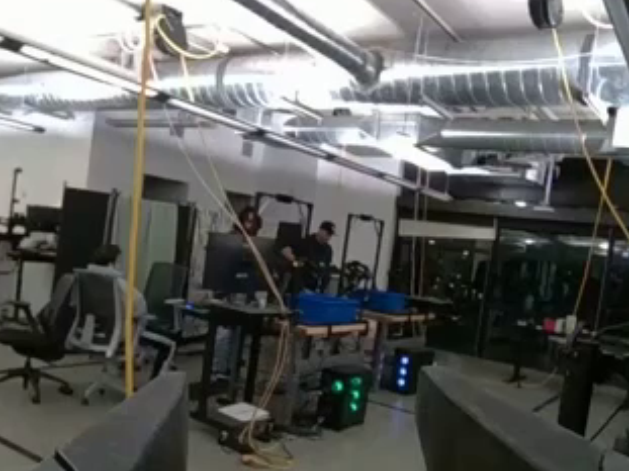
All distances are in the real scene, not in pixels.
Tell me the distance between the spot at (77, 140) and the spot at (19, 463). about 308 cm
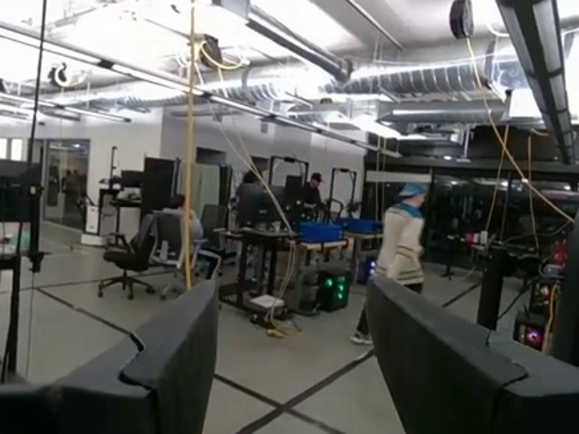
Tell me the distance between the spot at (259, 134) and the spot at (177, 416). about 613 cm
